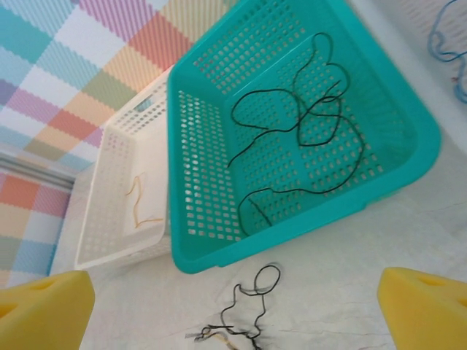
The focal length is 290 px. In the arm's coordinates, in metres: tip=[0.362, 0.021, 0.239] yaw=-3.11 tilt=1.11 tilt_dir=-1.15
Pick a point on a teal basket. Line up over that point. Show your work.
Teal basket: pixel (257, 47)
Spot straight below the gripper: (395, 316)
Gap right in the picture ≈ -0.086 m
Gap up in the picture ≈ 0.381 m
Picture right, in the arm's axes = (cos(yaw), sin(yaw)) = (cos(-3.11), sin(-3.11)) = (-1.000, -0.032)
Picture up, in the arm's axes = (-sin(yaw), cos(yaw)) = (0.032, -1.000)
Move = gap right * picture right + gap up * picture up = -0.086 * (-1.000, -0.032) + 0.381 * (0.032, -1.000) = (0.098, -0.378) m
New position = tip + move = (0.362, 0.021) + (0.098, -0.378) = (0.460, -0.357) m
Distance to move = sqrt(0.098^2 + (-0.378)^2) = 0.390 m
Lined up before the move (within 0.02 m)? 0.390 >= 0.02, so no
